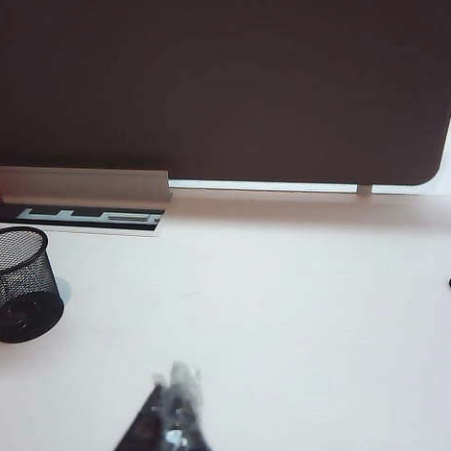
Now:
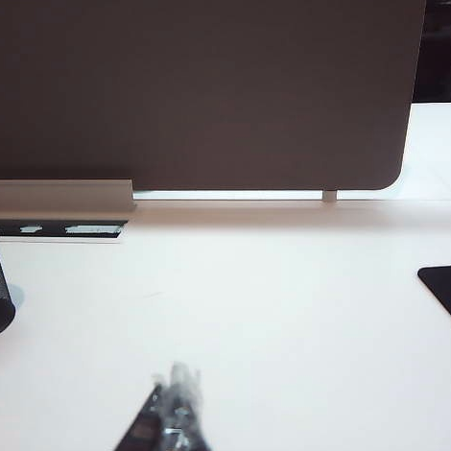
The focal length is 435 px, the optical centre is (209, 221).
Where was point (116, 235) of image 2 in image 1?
[153, 227]
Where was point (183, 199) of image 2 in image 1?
[217, 188]
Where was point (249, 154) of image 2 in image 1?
[283, 148]
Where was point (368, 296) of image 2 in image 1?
[398, 304]
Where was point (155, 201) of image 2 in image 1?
[191, 190]
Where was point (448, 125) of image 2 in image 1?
out of view
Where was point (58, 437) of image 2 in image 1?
[107, 435]
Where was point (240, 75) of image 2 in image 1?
[278, 70]
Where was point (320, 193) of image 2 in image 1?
[355, 186]
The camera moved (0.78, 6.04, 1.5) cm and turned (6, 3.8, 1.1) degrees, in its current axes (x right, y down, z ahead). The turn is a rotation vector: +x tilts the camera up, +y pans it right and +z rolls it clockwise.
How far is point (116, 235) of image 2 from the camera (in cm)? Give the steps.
Same point in image 1: (153, 227)
Lens distortion: small
Corrected for the turn = (153, 227) rotated by (-6, -3.8, -1.1) degrees = (123, 275)
Parallax in y = 275 - 235 = 40 px
Pixels from centre = 275 - 221 = 54 px
Depth = (focal length × move down - pixels from centre × move ahead) / parallax = (435 × 6.04 - 54 × 1.5) / 40 = (2627.4 - 81) / 40 = 2546.4 / 40 = 63.7 cm
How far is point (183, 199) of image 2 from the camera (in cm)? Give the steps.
Same point in image 1: (217, 188)
Lens distortion: small
Corrected for the turn = (217, 188) rotated by (-6, -3.8, -1.1) degrees = (188, 234)
Parallax in y = 234 - 199 = 35 px
Pixels from centre = 234 - 221 = 13 px
Depth = (focal length × move down - pixels from centre × move ahead) / parallax = (435 × 6.04 - 13 × 1.5) / 35 = (2627.4 - 19.5) / 35 = 2607.9 / 35 = 74.5 cm
